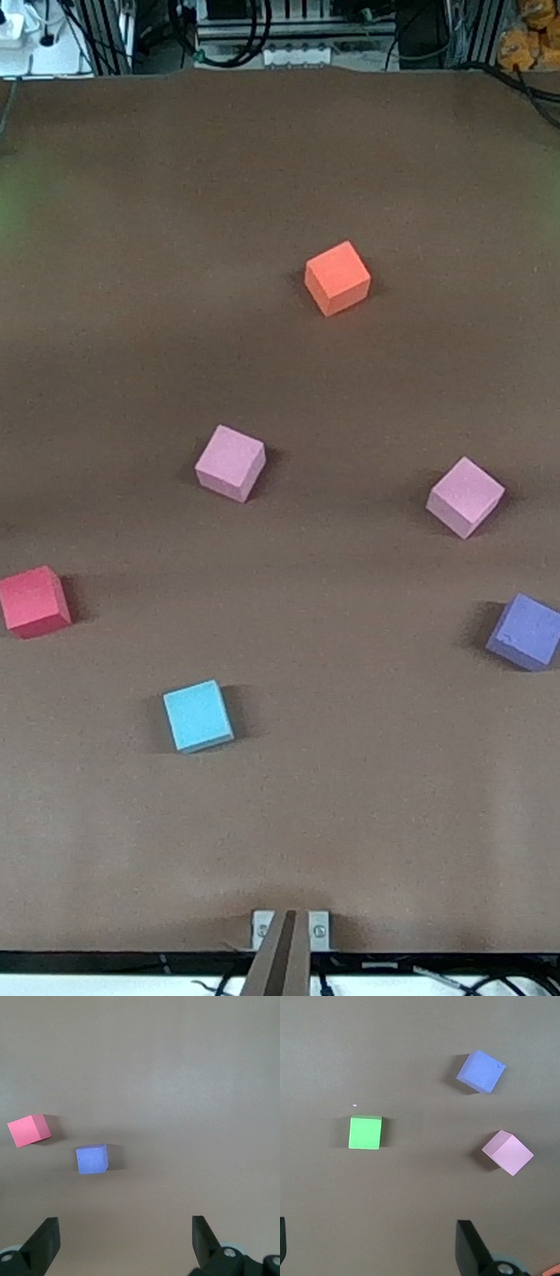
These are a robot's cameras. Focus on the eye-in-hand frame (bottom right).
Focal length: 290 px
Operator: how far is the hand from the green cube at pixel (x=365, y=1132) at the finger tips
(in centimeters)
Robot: Close to 40.2 centimeters.
